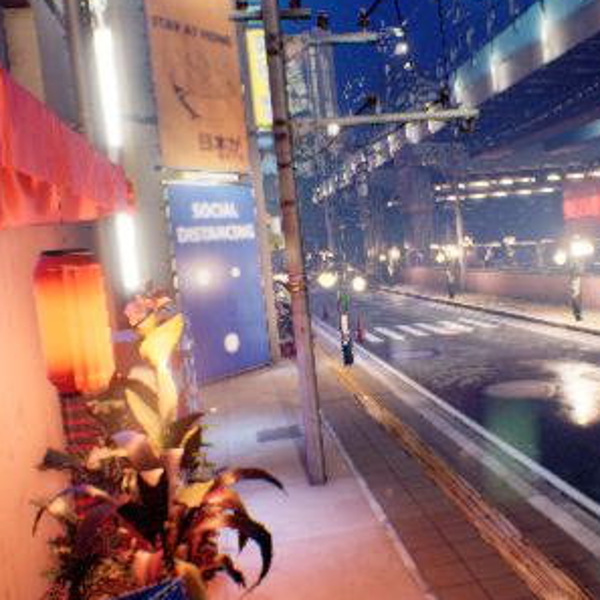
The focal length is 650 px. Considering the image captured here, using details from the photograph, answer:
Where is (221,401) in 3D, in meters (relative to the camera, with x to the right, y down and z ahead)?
(-1.50, 1.96, 12.73)

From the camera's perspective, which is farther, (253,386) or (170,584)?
(253,386)

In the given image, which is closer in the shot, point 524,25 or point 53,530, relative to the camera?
point 53,530

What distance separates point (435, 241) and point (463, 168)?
5.34 metres

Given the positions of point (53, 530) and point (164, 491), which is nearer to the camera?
point (164, 491)

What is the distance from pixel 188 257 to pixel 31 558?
968 cm

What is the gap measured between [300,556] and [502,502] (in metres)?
2.17

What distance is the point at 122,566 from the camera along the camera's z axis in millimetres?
5321

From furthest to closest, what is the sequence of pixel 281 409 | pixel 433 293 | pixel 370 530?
pixel 433 293 > pixel 281 409 > pixel 370 530

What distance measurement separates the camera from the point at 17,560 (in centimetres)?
451

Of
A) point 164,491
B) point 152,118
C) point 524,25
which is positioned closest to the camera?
point 164,491

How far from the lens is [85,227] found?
784 cm

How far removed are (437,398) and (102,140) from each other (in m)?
7.39

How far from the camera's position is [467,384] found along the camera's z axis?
12701 mm

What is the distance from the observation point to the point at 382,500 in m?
6.94

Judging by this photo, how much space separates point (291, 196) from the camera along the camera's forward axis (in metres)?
7.36

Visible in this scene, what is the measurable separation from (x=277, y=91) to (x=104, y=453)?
14.7ft

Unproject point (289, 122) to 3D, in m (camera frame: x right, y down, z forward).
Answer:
(-0.09, -2.00, 7.26)

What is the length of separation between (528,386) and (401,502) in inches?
241

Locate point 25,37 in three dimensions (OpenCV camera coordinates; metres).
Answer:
(-2.70, -2.61, 6.57)

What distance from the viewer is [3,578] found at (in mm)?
4234

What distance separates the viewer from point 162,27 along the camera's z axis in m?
13.7

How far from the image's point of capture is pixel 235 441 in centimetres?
983
